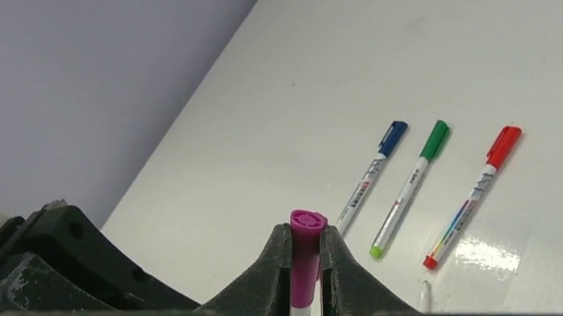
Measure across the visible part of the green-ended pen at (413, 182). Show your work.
Actual span ≈ 14.1 cm
Endpoints: (374, 257), (445, 123)
Span in the image = √((445 - 374)² + (257 - 123)²) = 152 px
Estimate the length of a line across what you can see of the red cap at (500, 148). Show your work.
Actual span ≈ 3.9 cm
Endpoints: (491, 164), (515, 126)
Span in the image = √((515 - 491)² + (164 - 126)²) = 45 px
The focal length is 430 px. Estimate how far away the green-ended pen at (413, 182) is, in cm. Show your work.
Depth = focal length · actual span / span in the image = 430 · 14.1 / 152 = 39.9 cm
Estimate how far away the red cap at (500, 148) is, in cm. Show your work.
Depth = focal length · actual span / span in the image = 430 · 3.9 / 45 = 37.3 cm
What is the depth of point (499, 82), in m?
0.40
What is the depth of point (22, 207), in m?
0.62
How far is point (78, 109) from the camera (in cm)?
64.6
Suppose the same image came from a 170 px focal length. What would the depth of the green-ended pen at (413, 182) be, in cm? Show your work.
Depth = focal length · actual span / span in the image = 170 · 14.1 / 152 = 15.8 cm
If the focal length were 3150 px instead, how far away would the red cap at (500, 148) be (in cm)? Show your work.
Depth = focal length · actual span / span in the image = 3150 · 3.9 / 45 = 273.0 cm
